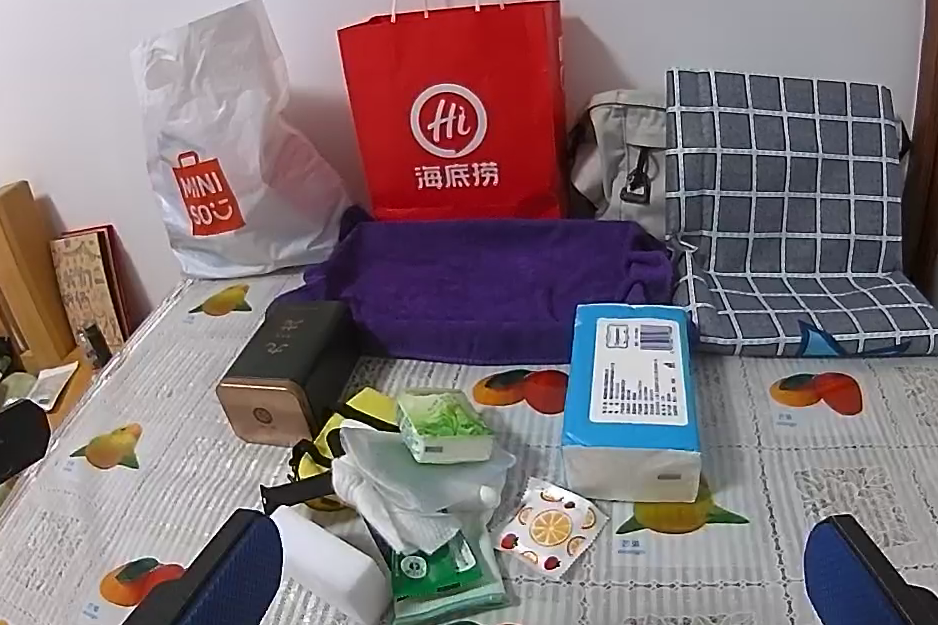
1. depth check: moving the green tissue pack @ (444, 425) to the purple towel @ (490, 279), does it go closer to the camera or farther from it?
Farther.
2. Imagine someone sliding the blue tissue pack @ (633, 396) over to the green tissue pack @ (444, 425). Right or left, in the image?
Left.
3. Given that the white sponge block @ (323, 561) won't move, must the purple towel @ (490, 279) go left or right to reach it?
Left.
